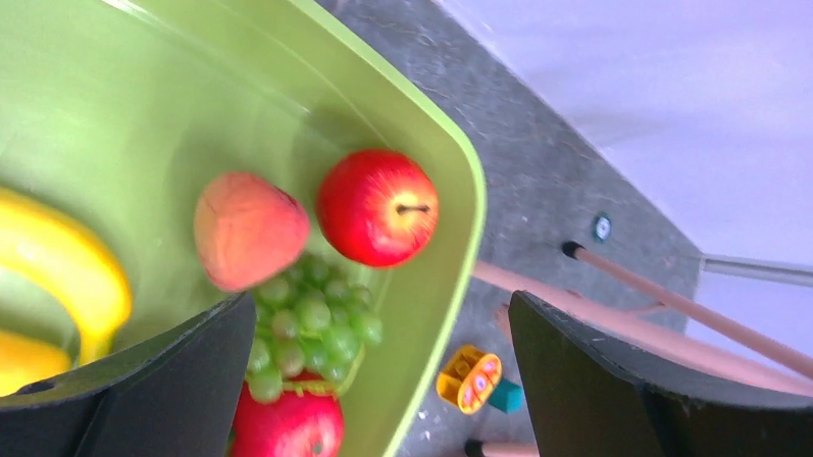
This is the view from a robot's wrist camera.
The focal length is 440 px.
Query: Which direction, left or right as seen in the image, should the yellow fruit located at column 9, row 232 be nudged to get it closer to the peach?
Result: right
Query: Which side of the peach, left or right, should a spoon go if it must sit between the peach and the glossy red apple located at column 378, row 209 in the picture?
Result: right
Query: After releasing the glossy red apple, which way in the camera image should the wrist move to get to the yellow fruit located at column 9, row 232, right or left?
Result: left
